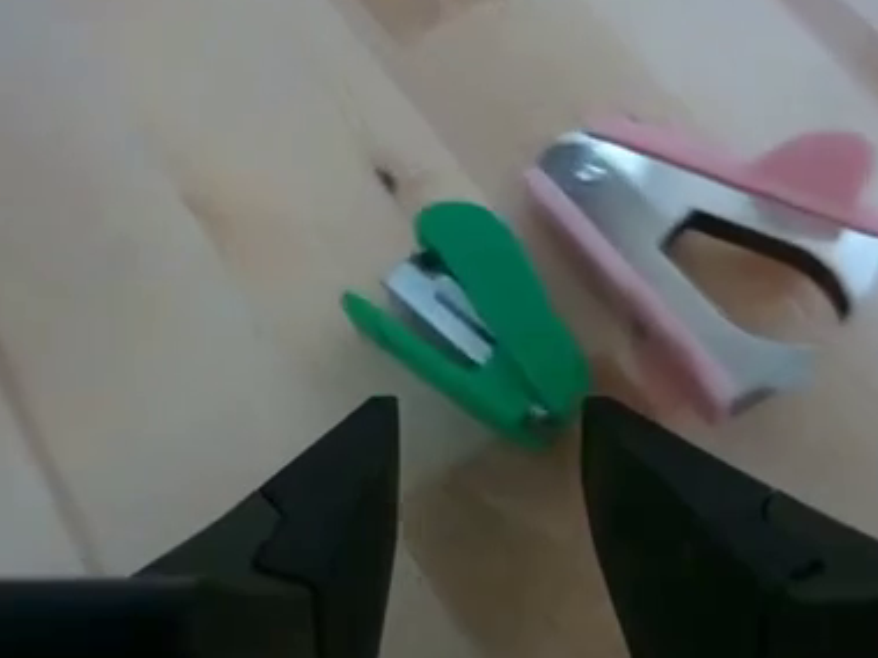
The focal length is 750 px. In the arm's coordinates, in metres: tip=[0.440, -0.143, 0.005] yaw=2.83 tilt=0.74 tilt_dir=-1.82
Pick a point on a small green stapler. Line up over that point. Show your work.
Small green stapler: at (469, 318)
Where the gripper would land: (494, 438)
Gap right in the image: about -0.004 m
Gap up in the image: about 0.018 m
Image right, in the arm's axes = (cos(yaw), sin(yaw)) = (cos(2.83), sin(2.83)) = (-0.952, 0.307)
Image up, in the arm's axes = (-sin(yaw), cos(yaw)) = (-0.307, -0.952)
Move = gap right * image right + gap up * image up = -0.004 * (-0.952, 0.307) + 0.018 * (-0.307, -0.952) = (-0.002, -0.018) m
Goal = tip + move = (0.440, -0.143) + (-0.002, -0.018) = (0.438, -0.161) m
Length of the move = sqrt((-0.002)^2 + (-0.018)^2) = 0.018 m
Lined up already (within 0.02 m)? 0.018 < 0.02, so yes
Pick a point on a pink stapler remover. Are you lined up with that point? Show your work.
Pink stapler remover: at (661, 237)
Where the gripper would land: (494, 438)
Gap right in the image: about 0.027 m
Gap up in the image: about 0.031 m
Image right, in the arm's axes = (cos(yaw), sin(yaw)) = (cos(2.83), sin(2.83)) = (-0.952, 0.307)
Image up, in the arm's axes = (-sin(yaw), cos(yaw)) = (-0.307, -0.952)
Move = gap right * image right + gap up * image up = 0.027 * (-0.952, 0.307) + 0.031 * (-0.307, -0.952) = (-0.035, -0.021) m
Goal = tip + move = (0.440, -0.143) + (-0.035, -0.021) = (0.405, -0.164) m
Length of the move = sqrt((-0.035)^2 + (-0.021)^2) = 0.041 m
Lined up (within 0.02 m)? 0.041 >= 0.02, so no
